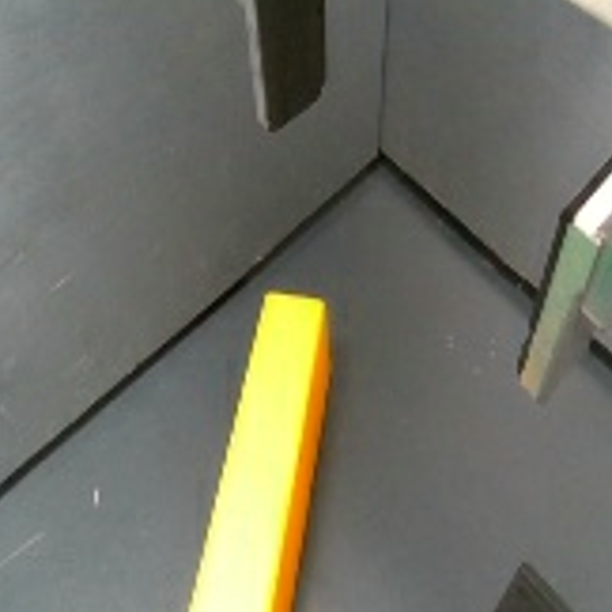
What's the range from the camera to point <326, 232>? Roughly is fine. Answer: 39 cm.
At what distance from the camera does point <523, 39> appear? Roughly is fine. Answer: 35 cm.
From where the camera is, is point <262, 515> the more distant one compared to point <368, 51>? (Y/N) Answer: N.
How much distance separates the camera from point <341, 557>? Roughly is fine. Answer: 29 cm.
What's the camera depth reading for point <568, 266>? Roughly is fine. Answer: 12 cm.
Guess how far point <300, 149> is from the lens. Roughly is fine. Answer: 38 cm.
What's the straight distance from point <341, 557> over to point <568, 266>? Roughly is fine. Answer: 20 cm.
